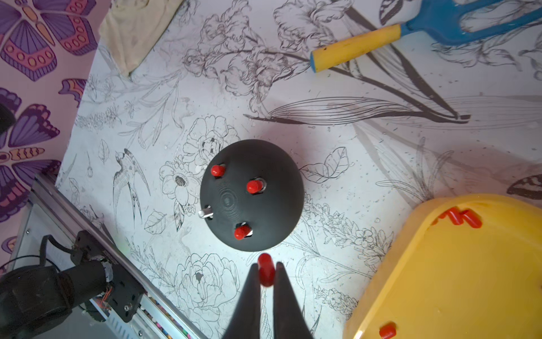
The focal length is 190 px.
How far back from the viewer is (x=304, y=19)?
0.272 metres

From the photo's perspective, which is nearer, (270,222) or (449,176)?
(270,222)

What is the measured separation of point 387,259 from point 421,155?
0.120 metres

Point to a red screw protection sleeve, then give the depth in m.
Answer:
(266, 270), 0.091 m

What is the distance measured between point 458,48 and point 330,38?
0.142 meters

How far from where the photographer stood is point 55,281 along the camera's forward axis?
30.6 centimetres

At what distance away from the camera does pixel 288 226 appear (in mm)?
188

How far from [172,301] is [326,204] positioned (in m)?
0.311

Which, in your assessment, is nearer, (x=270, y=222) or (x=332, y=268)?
(x=270, y=222)

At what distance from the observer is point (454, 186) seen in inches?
8.44

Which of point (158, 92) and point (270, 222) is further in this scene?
point (158, 92)

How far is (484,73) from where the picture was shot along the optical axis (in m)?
0.208

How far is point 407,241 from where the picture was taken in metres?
0.180

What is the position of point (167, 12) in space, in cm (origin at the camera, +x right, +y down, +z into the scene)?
(-17.6, -25.6, 34.1)

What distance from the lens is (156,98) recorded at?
14.02 inches

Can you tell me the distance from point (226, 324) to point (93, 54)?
627 millimetres

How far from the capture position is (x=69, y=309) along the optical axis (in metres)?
0.313

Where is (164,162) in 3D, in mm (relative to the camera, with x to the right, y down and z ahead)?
(-183, -6, 347)
